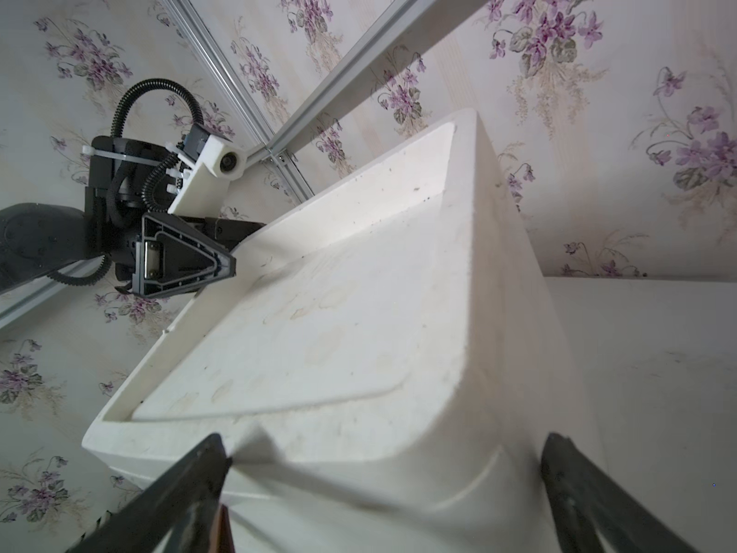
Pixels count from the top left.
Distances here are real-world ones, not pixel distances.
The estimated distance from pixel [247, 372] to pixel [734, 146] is 47.1 centimetres.
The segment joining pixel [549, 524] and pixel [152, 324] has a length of 80.1 centimetres.
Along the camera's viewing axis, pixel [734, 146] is 28.5 centimetres out.
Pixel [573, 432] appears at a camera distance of 13.7 centimetres.
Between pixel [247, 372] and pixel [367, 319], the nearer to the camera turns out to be pixel [367, 319].
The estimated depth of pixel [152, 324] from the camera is 69.5 centimetres.
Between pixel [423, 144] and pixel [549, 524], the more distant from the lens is pixel [423, 144].
